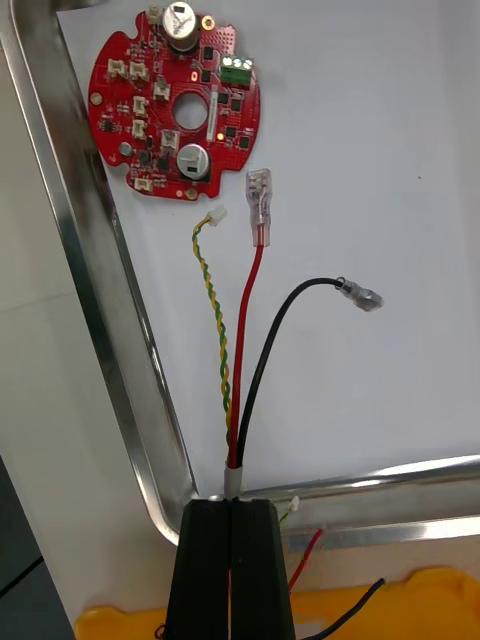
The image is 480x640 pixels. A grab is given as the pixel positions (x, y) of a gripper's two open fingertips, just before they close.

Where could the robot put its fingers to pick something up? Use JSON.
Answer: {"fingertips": [[235, 369], [280, 387]]}

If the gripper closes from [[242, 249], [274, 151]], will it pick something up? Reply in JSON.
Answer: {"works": true}

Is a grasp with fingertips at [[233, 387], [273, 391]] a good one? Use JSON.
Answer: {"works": false, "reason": "off_balance"}

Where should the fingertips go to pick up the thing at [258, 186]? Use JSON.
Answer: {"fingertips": [[207, 205], [306, 227]]}

